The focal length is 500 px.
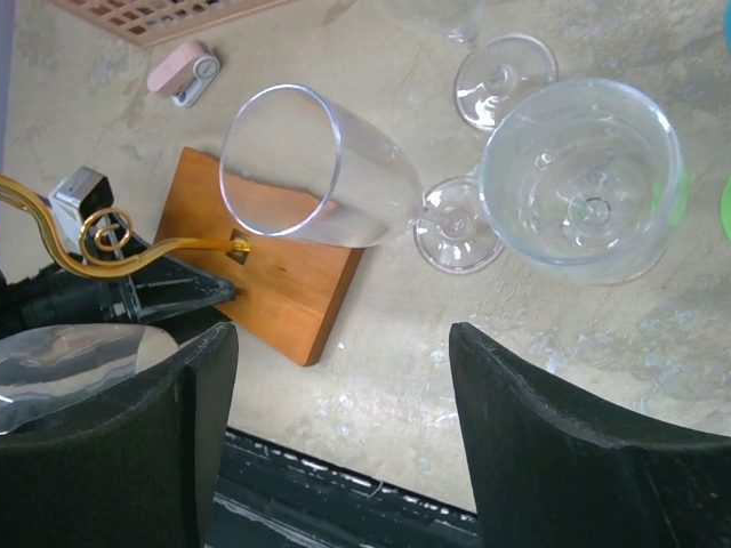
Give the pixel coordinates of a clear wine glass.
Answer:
(580,183)

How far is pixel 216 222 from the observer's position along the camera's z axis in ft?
1.46

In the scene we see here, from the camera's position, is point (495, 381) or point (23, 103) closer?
point (495, 381)

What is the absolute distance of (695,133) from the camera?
292 mm

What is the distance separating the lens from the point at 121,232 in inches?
15.60

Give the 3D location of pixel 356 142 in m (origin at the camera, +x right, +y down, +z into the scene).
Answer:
(-0.003, -0.045, 0.171)

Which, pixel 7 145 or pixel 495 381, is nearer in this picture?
pixel 495 381

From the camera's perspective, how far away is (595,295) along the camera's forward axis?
31.4cm

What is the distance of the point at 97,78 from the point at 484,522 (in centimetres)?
64.0

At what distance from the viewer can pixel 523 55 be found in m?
0.34

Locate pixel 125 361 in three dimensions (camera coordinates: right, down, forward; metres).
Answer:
(-0.110, 0.040, 0.221)

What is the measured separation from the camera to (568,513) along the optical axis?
0.232ft

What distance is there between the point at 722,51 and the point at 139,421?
1.152 ft

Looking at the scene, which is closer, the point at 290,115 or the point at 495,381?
the point at 495,381

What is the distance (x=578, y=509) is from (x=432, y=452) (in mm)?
311

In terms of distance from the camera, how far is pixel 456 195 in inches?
14.14

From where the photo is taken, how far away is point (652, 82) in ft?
0.99

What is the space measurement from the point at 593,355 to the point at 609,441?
0.28 metres
